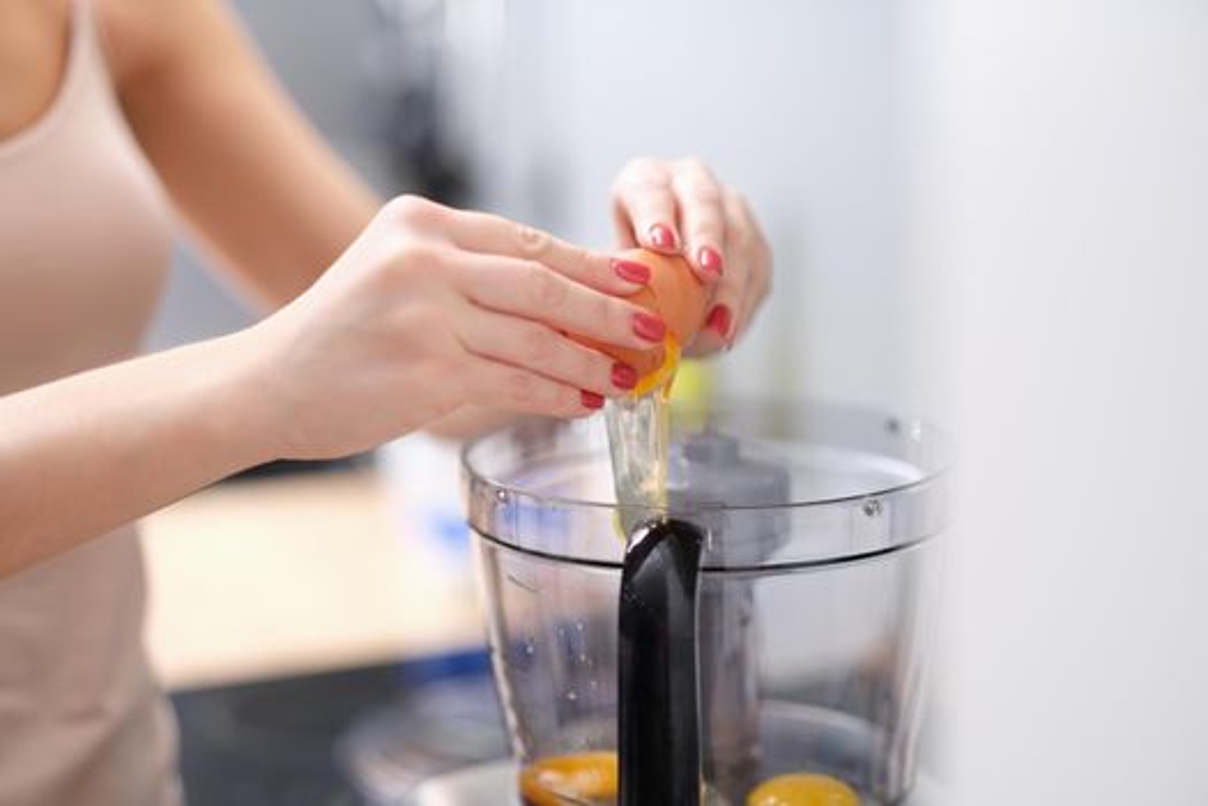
- 4 inches of clearance, enough for the brown eggshell?
Options: No | Yes
- Yes
- What distance is the brown eggshell from the camera at?
Options: 10.6 inches | 5.8 inches | 19.5 inches | 35.9 inches
- 35.9 inches
